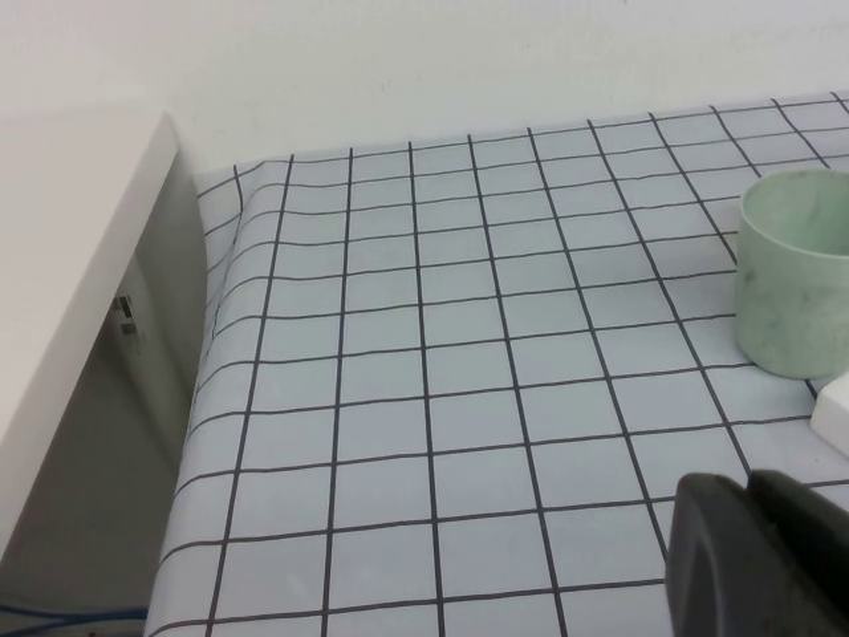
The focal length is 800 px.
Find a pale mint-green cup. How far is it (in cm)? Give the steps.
Position in the image: (791, 301)
Endpoints: (791, 173), (791, 377)
Apparent size = 377 - 173 = 204 px
True size ≈ 10.6 cm
Distance = focal length × true size / apparent size = 800 × 10.6 / 204 = 41.6 cm
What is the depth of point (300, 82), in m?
0.659
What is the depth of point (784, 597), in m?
0.081
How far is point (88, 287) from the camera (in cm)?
48.4
